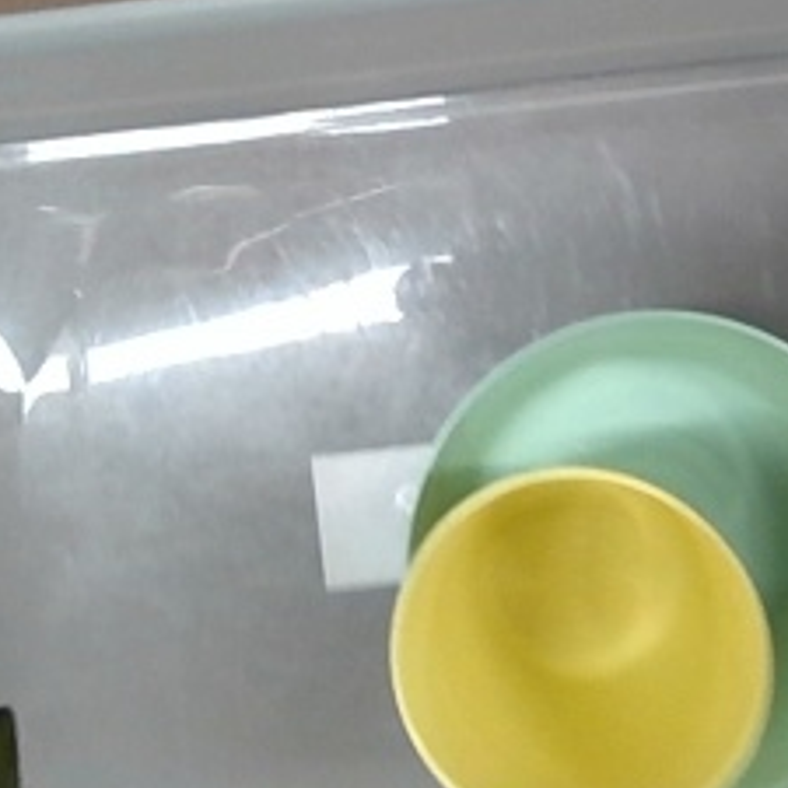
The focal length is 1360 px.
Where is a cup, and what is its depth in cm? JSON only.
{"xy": [583, 653], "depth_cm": 32.9}
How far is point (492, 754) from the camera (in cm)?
29.4
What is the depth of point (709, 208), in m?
0.362
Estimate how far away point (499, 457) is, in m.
0.345
